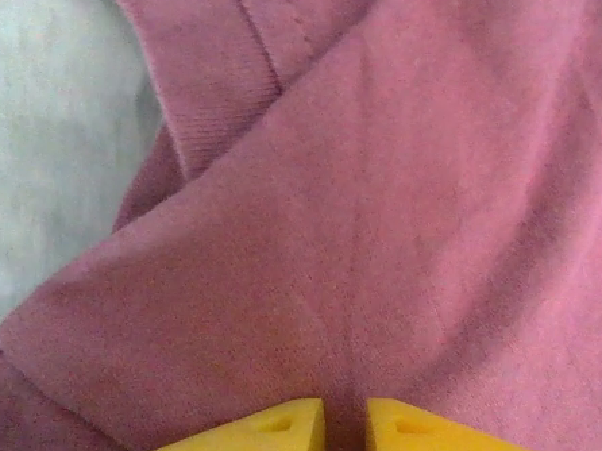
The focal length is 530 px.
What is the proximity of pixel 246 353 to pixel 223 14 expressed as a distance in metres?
0.053

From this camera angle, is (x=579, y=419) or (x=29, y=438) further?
(x=579, y=419)

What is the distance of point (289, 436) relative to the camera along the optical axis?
0.075m

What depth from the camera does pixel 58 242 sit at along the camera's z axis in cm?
8.0

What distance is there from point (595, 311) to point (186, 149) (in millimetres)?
92

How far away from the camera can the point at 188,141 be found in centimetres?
8.1

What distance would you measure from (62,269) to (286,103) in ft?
0.136

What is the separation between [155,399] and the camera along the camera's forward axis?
0.080 meters

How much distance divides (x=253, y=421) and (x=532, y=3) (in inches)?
3.41

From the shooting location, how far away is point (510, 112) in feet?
0.313

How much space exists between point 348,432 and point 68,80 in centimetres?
7.1

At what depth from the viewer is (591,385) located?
111mm

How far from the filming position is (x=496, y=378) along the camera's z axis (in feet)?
0.323

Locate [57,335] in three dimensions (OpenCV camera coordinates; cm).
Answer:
(-3.4, 1.5, 7.6)

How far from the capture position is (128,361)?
0.256 feet

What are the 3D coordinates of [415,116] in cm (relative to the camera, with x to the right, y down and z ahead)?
(2.0, -1.9, 9.0)

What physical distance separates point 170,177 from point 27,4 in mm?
30

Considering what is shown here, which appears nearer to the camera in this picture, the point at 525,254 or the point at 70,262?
the point at 70,262

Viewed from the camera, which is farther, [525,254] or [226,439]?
[525,254]

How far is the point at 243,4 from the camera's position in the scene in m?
0.083

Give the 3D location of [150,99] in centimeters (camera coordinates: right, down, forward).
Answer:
(-2.3, -1.9, 8.2)
